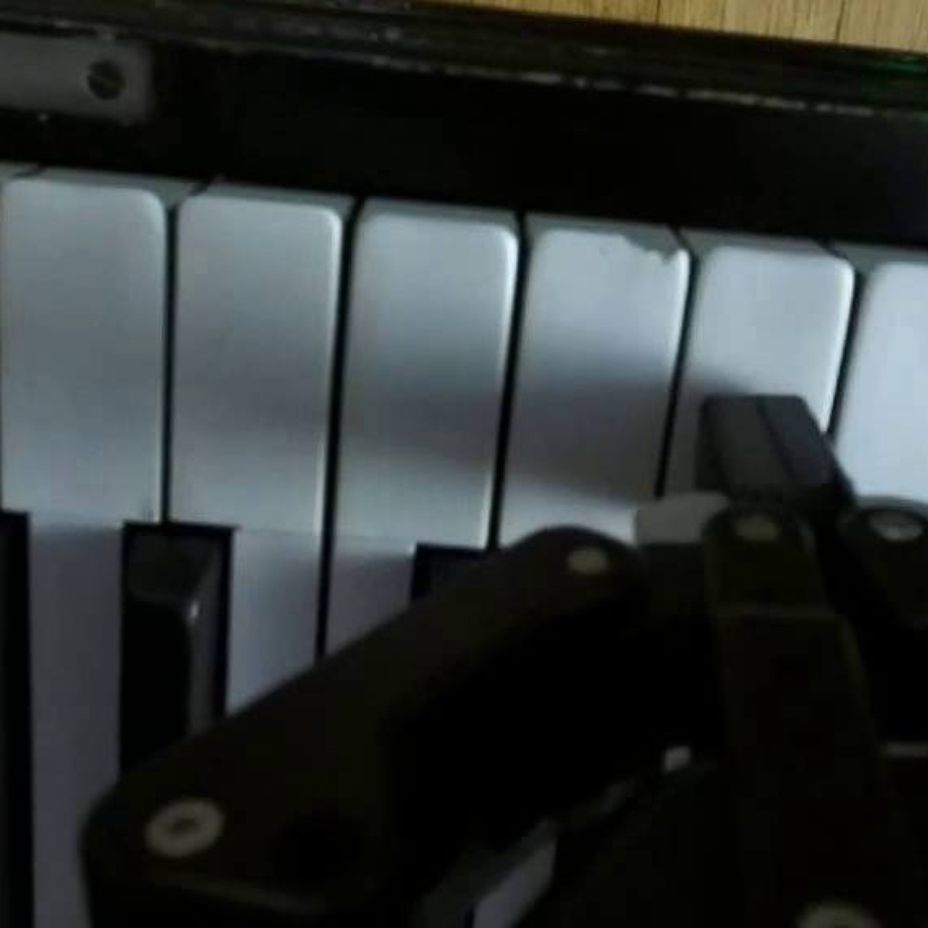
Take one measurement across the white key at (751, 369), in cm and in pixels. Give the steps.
True size ≈ 2.1 cm
Opposite edges: (685, 361), (836, 381)
Size in pixels = sqrt((836 - 685)^2 + (381 - 361)^2) = 152 px
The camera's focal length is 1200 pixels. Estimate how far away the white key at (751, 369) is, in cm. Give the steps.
Distance = focal length * true size / size in pixels = 1200 * 2.1 / 152 = 16.6 cm
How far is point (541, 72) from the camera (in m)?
0.174
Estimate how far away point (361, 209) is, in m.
0.166
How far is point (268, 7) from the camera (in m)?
0.191
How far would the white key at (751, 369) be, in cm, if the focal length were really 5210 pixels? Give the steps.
Distance = focal length * true size / size in pixels = 5210 * 2.1 / 152 = 72.0 cm
